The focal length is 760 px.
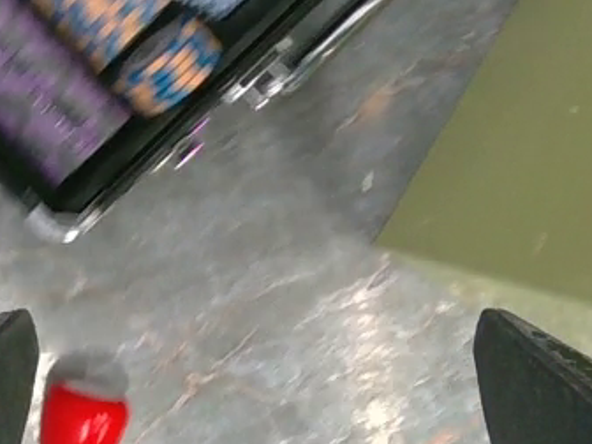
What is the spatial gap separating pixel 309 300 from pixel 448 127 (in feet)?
0.340

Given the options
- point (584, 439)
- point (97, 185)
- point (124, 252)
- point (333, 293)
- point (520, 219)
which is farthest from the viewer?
point (333, 293)

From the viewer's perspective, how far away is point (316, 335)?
355 millimetres

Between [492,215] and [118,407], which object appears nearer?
[492,215]

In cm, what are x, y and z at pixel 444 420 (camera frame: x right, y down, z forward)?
(7.3, 9.8, 37.8)

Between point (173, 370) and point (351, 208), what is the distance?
11.0 cm

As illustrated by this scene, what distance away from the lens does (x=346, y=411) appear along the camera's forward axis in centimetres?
36.2

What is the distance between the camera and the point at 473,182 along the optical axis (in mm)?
308

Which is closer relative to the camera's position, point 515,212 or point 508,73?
point 515,212

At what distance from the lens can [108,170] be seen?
28.7cm

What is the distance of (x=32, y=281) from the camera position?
1.041 ft

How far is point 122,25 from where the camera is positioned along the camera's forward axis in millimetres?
275

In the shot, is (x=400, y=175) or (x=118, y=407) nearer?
(x=118, y=407)

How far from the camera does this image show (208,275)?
0.339 m

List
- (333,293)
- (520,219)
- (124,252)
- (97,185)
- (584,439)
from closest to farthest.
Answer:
1. (584,439)
2. (520,219)
3. (97,185)
4. (124,252)
5. (333,293)

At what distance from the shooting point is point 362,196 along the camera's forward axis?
35.6 centimetres

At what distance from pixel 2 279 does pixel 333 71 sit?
0.171 metres

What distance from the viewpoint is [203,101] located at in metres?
0.290

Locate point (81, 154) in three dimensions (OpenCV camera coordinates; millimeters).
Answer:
(-78, -25, 274)

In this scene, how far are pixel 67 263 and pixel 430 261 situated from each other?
5.96 inches

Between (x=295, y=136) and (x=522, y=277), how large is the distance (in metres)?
0.138

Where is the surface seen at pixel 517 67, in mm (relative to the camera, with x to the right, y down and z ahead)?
(95, -66, 333)

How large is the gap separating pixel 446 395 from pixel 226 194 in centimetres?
14.8
